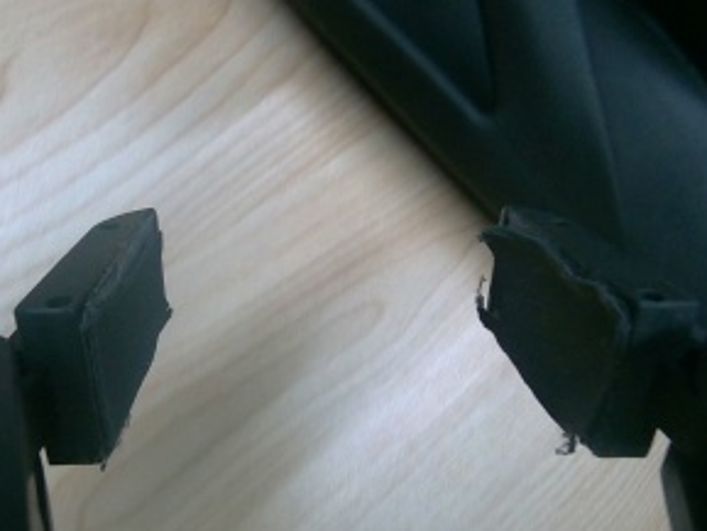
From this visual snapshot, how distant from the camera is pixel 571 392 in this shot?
0.287 feet

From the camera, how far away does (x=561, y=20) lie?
14.9cm

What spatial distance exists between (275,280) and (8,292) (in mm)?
76

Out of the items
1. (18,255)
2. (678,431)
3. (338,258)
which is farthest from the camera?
(338,258)

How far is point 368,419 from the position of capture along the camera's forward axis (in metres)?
0.16

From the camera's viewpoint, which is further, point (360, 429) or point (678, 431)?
point (360, 429)

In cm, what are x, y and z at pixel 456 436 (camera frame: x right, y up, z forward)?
(3.1, -5.2, 16.7)

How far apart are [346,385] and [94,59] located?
0.434ft

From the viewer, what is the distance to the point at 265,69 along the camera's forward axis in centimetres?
18.3

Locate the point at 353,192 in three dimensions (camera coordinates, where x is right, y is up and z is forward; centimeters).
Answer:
(-0.1, 2.5, 18.0)

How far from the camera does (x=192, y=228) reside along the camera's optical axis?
15.9cm

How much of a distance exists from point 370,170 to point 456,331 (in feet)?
0.20

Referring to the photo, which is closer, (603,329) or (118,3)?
(603,329)

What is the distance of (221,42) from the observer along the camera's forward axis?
0.18 meters

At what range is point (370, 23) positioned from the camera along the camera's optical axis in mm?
166

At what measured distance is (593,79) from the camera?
0.15 meters

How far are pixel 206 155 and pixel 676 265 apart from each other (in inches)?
6.18

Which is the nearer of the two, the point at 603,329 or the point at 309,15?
the point at 603,329

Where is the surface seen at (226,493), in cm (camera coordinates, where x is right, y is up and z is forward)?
(-3.5, -6.2, 14.2)

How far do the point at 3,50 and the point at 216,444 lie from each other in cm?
14.0

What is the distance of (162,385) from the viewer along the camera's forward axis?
0.14 m

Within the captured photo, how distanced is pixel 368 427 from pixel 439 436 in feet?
0.07

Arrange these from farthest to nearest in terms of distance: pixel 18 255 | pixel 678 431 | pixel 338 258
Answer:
pixel 338 258, pixel 18 255, pixel 678 431
